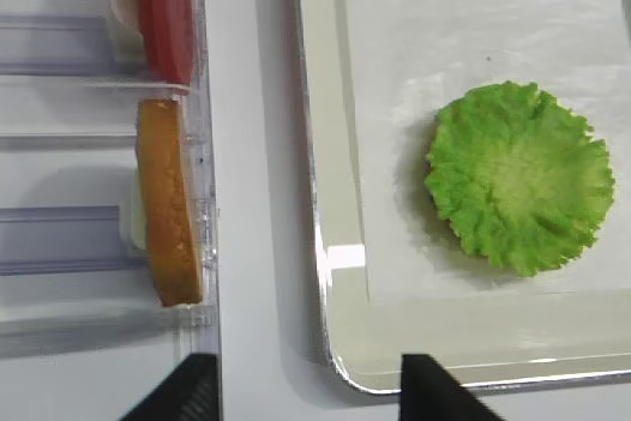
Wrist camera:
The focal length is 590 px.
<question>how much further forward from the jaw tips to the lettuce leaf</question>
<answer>23.5 cm.</answer>
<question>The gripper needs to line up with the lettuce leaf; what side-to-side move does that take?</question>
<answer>Right 12.6 cm.</answer>
